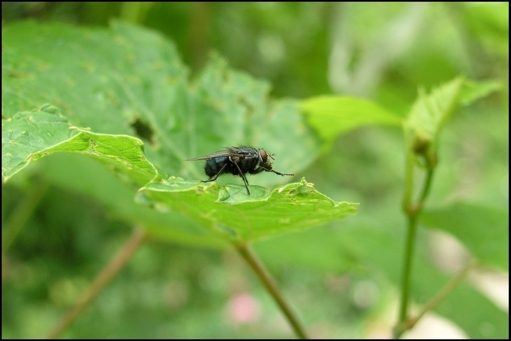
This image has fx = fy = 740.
**Could you tell me how long the black fly seen at column 237, row 162 is in the real world? Give it in mm. Just the number.**
17

**Estimate the camera's range to the black fly seen at column 237, row 162. Give it in mm. Just the number.**
117

